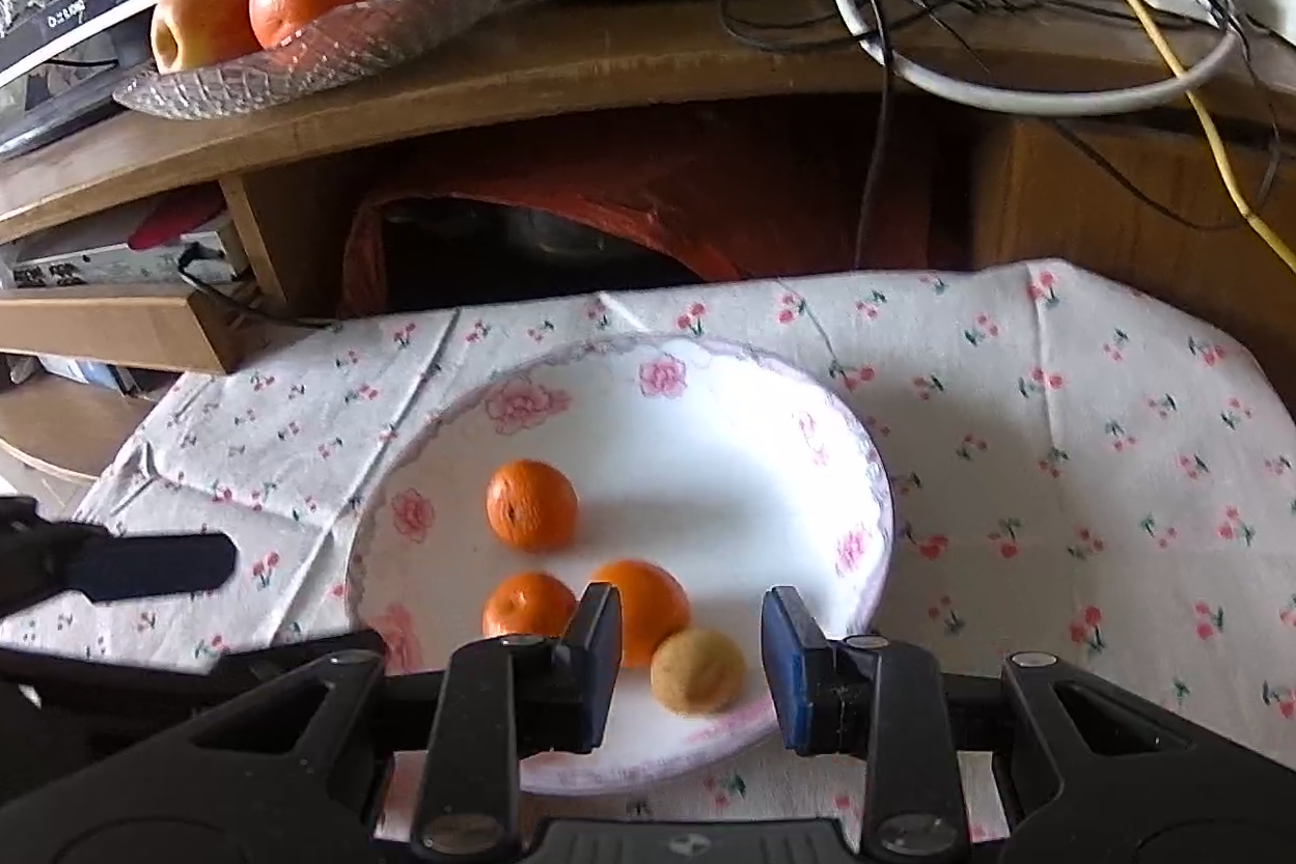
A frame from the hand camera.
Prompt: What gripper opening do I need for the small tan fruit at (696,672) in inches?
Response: 1.1 inches, roughly.

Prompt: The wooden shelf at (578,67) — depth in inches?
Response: Somewhere near 11.6 inches.

